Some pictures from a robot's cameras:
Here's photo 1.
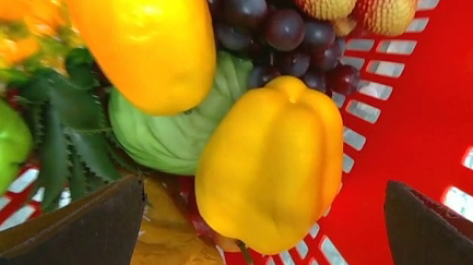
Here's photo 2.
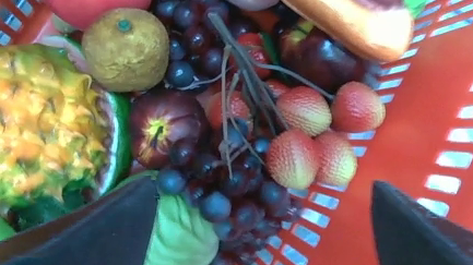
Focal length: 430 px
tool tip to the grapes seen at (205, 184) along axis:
0.073 m
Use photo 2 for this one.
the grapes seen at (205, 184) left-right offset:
left 0.044 m
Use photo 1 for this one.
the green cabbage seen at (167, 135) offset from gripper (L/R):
left 0.058 m
